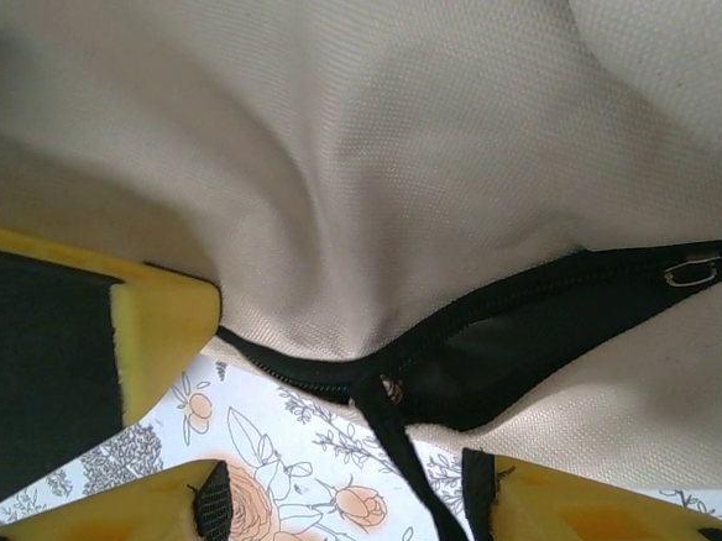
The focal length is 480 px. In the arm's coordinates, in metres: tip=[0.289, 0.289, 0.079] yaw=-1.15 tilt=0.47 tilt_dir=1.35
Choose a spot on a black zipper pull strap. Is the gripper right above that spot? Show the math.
Black zipper pull strap: at (371, 398)
Spot straight below the gripper: (407, 398)
Gap right in the picture ≈ -0.008 m
Gap up in the picture ≈ 0.001 m
Picture right, in the arm's axes = (cos(yaw), sin(yaw)) = (cos(-1.15), sin(-1.15)) = (0.408, -0.913)
Picture up, in the arm's axes = (-sin(yaw), cos(yaw)) = (0.913, 0.408)
Move = gap right × picture right + gap up × picture up = -0.008 × (0.408, -0.913) + 0.001 × (0.913, 0.408) = (-0.002, 0.008) m
Goal = tip + move = (0.289, 0.289) + (-0.002, 0.008) = (0.287, 0.297) m
Distance to move = √((-0.002)² + 0.008²) = 0.008 m
Lined up (within 0.02 m)? 0.008 < 0.02, so yes
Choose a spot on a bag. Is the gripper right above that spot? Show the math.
Bag: at (456, 209)
Spot straight below the gripper: (407, 398)
Gap right in the picture ≈ 0.014 m
Gap up in the picture ≈ 0.052 m
Picture right, in the arm's axes = (cos(yaw), sin(yaw)) = (cos(-1.15), sin(-1.15)) = (0.408, -0.913)
Picture up, in the arm's axes = (-sin(yaw), cos(yaw)) = (0.913, 0.408)
Move = gap right × picture right + gap up × picture up = 0.014 × (0.408, -0.913) + 0.052 × (0.913, 0.408) = (0.053, 0.008) m
Goal = tip + move = (0.289, 0.289) + (0.053, 0.008) = (0.342, 0.297) m
Distance to move = √(0.053² + 0.008²) = 0.054 m
Lined up (within 0.02 m)? 0.054 ≥ 0.02, so no
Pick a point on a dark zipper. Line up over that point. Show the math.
Dark zipper: at (690, 268)
Spot straight below the gripper: (407, 398)
Gap right in the picture ≈ 0.062 m
Gap up in the picture ≈ 0.039 m
Picture right, in the arm's axes = (cos(yaw), sin(yaw)) = (cos(-1.15), sin(-1.15)) = (0.408, -0.913)
Picture up, in the arm's axes = (-sin(yaw), cos(yaw)) = (0.913, 0.408)
Move = gap right × picture right + gap up × picture up = 0.062 × (0.408, -0.913) + 0.039 × (0.913, 0.408) = (0.061, -0.041) m
Goal = tip + move = (0.289, 0.289) + (0.061, -0.041) = (0.350, 0.248) m
Distance to move = √(0.061² + (-0.041)²) = 0.073 m
Lined up before the move (within 0.02 m)? 0.073 ≥ 0.02, so no
